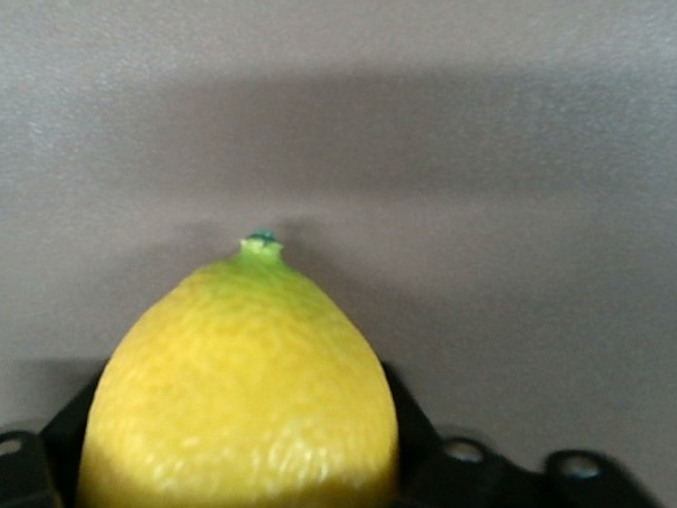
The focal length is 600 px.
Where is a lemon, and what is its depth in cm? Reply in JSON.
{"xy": [241, 420], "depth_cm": 9.4}
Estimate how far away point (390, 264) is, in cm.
14.7
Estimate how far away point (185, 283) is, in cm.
11.8
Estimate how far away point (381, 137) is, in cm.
14.4
